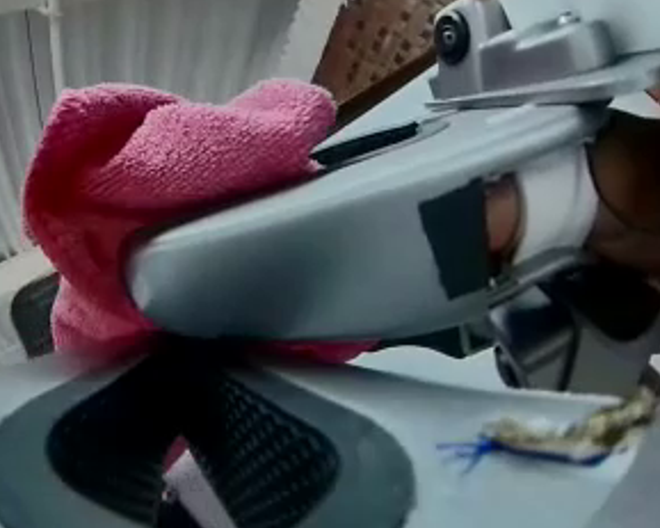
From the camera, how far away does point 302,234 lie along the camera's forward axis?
0.286 feet

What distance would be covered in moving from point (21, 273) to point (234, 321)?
1.99 metres

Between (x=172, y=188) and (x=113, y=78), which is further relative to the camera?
(x=113, y=78)

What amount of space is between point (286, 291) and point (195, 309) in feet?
0.09

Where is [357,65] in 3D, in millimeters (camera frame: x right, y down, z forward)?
(180, -938, 1534)

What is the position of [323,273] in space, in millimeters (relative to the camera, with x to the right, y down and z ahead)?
(-2, 2, 92)

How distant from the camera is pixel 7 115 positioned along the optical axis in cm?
84.2

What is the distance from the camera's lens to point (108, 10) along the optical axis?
0.86m

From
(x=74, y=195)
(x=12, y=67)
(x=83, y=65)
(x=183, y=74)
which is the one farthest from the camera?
(x=183, y=74)

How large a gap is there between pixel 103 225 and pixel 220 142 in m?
0.04

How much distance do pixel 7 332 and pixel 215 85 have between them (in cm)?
226.8

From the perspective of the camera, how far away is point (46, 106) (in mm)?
961

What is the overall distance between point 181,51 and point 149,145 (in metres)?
1.68

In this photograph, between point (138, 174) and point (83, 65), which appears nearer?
point (138, 174)

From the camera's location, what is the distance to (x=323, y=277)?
9.2 centimetres

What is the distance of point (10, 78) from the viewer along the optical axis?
74.6 cm

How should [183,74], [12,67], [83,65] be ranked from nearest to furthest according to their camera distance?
[12,67], [83,65], [183,74]

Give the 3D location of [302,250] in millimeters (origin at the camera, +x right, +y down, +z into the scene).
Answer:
(-7, -3, 89)

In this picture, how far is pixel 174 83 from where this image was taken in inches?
56.82

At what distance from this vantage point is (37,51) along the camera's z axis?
2.500 feet

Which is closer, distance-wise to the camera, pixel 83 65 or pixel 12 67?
pixel 12 67

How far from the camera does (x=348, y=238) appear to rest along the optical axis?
0.288 ft

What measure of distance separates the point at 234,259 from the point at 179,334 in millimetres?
31
